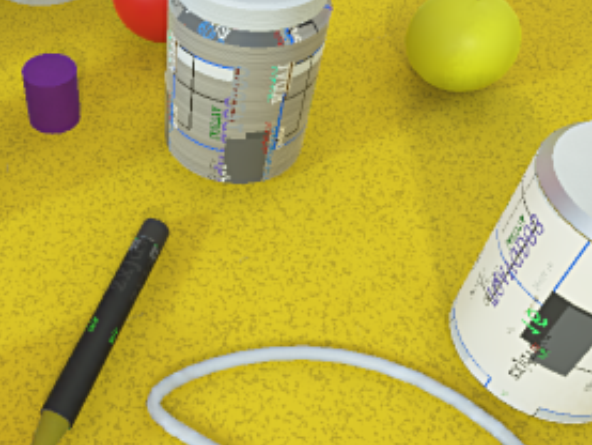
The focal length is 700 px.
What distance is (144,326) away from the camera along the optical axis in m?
0.32

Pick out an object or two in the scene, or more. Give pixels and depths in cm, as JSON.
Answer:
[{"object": "cylinder", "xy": [52, 93], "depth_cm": 36.9}]

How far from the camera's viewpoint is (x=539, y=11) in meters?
0.55

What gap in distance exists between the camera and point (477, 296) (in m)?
0.32

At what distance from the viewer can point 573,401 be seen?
313 millimetres

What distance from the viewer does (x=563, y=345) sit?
0.29 metres
